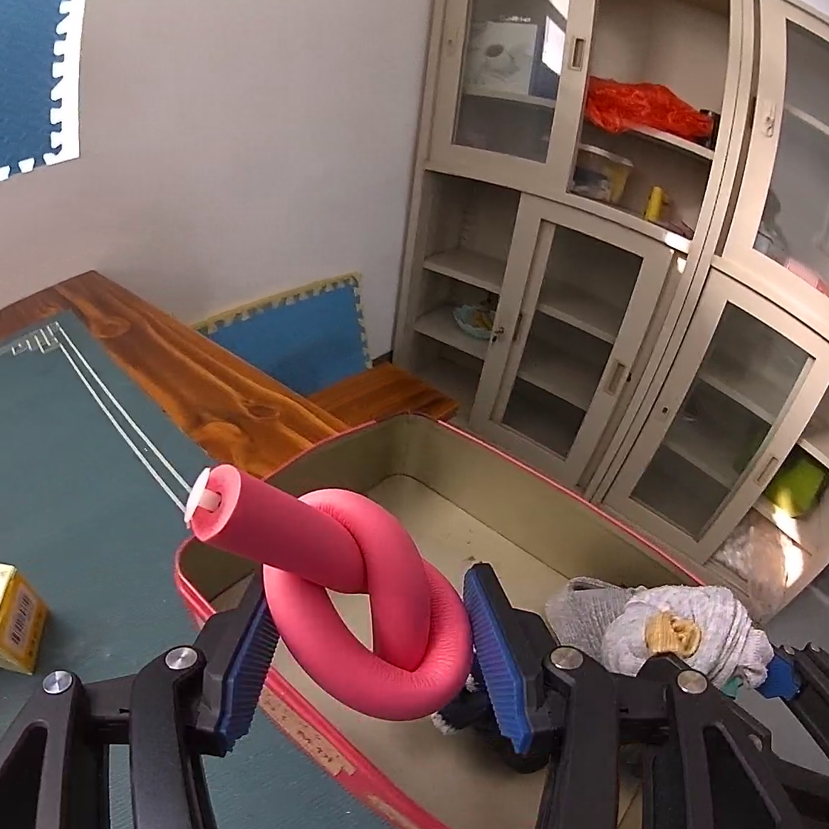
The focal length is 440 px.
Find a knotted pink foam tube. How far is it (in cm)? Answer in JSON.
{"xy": [326, 538], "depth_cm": 9.1}
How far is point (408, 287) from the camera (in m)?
1.349
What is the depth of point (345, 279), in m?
1.147
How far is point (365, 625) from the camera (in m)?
0.217
